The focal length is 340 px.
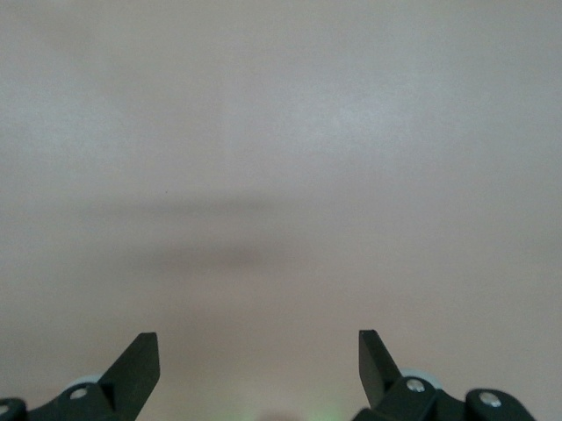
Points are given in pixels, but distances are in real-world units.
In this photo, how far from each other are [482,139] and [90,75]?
0.709 metres

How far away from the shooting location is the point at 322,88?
596mm

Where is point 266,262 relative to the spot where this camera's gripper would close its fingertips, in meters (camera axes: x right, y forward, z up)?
(-0.021, 0.490, -0.038)

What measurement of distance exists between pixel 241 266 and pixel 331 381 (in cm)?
30.4

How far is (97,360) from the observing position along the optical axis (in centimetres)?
69.8

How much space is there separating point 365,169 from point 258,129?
207mm

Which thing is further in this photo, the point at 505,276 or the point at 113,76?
the point at 505,276

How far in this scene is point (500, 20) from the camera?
0.567 meters

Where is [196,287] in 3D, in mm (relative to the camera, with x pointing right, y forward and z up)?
(-170, 666, -148)

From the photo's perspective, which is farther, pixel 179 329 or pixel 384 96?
pixel 179 329

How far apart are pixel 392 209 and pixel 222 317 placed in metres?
0.392

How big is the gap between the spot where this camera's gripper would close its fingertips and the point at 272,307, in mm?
521

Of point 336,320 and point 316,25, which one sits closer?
point 316,25

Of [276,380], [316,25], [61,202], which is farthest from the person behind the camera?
[276,380]

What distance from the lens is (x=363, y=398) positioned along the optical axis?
698 mm

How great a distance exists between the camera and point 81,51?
594 millimetres

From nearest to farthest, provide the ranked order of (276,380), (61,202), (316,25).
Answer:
(316,25)
(61,202)
(276,380)

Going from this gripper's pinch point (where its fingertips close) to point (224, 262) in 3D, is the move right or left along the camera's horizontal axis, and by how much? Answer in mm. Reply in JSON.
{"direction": "left", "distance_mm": 102}

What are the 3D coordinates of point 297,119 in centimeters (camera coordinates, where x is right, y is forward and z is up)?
(2.5, 60.6, 16.4)

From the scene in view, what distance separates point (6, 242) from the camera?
656mm

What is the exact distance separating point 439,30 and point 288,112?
29.1cm

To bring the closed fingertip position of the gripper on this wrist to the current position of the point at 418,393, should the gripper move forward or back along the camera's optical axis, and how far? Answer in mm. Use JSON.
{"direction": "back", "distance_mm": 63}

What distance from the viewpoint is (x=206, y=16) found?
22.82 inches

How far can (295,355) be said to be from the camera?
685mm

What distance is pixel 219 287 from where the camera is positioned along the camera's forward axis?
0.664 metres

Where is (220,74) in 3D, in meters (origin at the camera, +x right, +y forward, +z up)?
(-0.110, 0.596, 0.243)

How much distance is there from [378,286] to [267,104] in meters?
0.399
